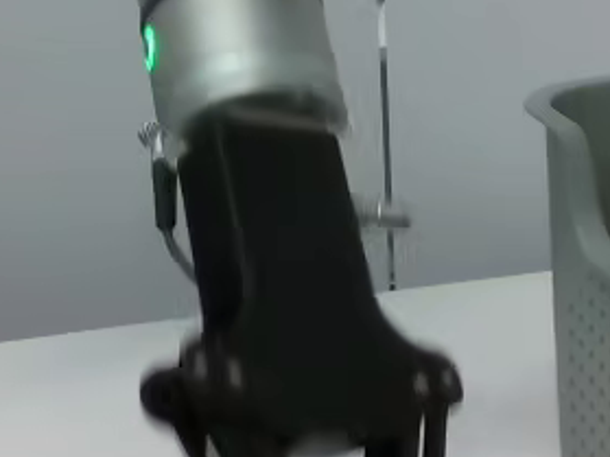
The scene depth at the spot at pixel x=95, y=147 is 0.889 meters.
The spot at pixel x=477, y=230 is at a depth of 0.953 meters.
In camera coordinates, the spot at pixel x=361, y=81 has a depth of 0.903 meters.
The camera is separated from the spot at pixel x=436, y=228 by 0.949 meters.
The distance between the lens and the spot at pixel x=123, y=359 is 0.773 meters.
